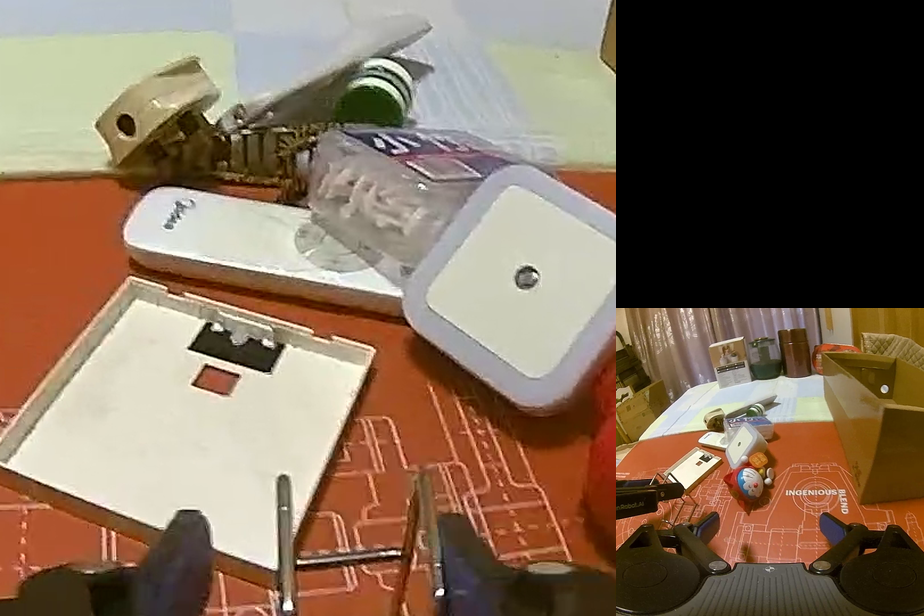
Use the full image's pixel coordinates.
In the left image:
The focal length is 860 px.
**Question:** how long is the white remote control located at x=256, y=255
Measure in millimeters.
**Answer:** 87 millimeters

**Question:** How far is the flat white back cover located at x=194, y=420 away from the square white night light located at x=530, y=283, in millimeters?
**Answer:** 107 millimeters

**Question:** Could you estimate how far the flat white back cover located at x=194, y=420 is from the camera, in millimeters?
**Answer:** 246 millimeters

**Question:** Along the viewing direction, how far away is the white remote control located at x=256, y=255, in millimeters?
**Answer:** 288 millimeters

